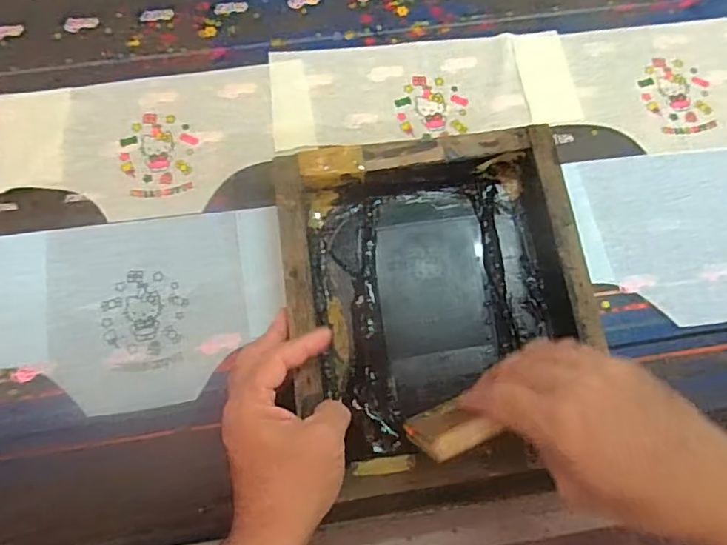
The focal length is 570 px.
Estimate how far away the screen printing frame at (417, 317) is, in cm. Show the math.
Edges: (442, 135), (444, 477)
Actual size ≈ 29.1 cm
Size in the image = sqrt((444 - 442)^2 + (477 - 135)^2) = 342 px
Depth = focal length * actual size / size in the image = 570 * 29.1 / 342 = 48.5 cm
